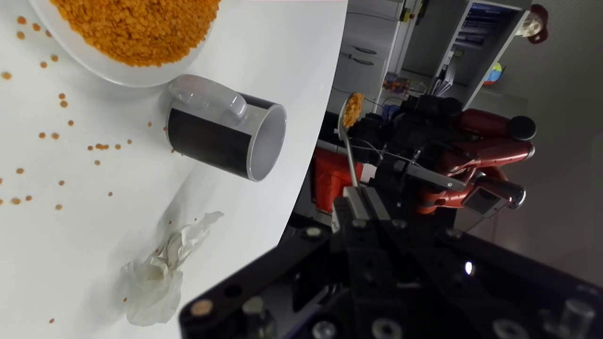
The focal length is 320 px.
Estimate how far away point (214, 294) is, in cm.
8.8
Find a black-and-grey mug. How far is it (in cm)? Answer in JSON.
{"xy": [209, 140], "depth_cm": 31.8}
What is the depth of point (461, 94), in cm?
277.2
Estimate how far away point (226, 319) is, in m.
0.08
